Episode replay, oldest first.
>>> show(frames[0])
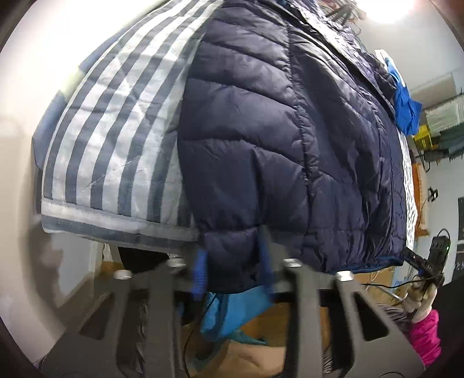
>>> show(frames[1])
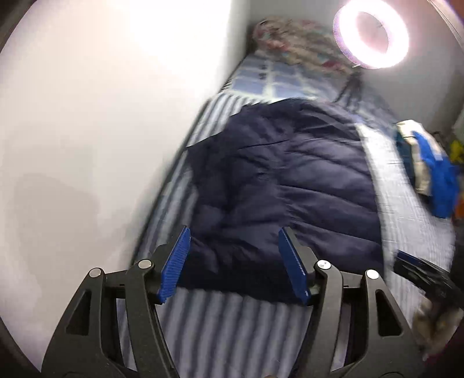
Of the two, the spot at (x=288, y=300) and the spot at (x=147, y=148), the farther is the spot at (x=147, y=148).
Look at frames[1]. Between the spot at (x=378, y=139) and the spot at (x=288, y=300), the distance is 585 millimetres.
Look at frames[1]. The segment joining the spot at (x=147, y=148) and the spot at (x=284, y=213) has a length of 228 millimetres.
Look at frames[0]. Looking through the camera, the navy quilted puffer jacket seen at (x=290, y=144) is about 125 millimetres away.
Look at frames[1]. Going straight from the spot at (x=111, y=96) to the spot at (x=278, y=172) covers 258 millimetres.
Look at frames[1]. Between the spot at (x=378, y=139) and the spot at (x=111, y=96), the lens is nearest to the spot at (x=111, y=96).
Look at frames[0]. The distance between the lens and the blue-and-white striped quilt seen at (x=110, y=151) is 102 millimetres.
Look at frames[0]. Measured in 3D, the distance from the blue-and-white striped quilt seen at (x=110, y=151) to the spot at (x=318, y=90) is 187 millimetres.
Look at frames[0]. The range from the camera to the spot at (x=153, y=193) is 111 millimetres.
